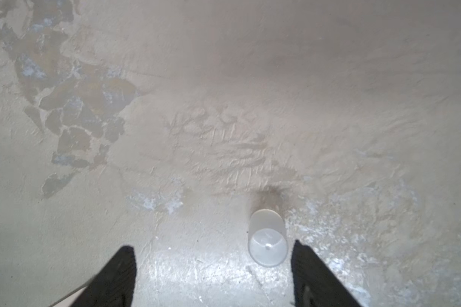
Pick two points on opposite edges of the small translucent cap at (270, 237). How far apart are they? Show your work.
Actual size ≈ 2.3 cm
Edges: (248, 239), (286, 236)
Size in pixels = √((286 − 248)² + (239 − 236)²) = 38 px
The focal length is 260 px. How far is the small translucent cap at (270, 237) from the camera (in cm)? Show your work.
Distance from the camera = focal length × actual size ÷ size in pixels = 260 × 2.3 ÷ 38 = 15.7 cm
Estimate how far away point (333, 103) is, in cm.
17.0
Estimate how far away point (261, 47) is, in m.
0.176
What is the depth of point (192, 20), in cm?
18.2
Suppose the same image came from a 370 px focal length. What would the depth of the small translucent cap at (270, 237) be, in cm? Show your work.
Distance from the camera = focal length × actual size ÷ size in pixels = 370 × 2.3 ÷ 38 = 22.4 cm
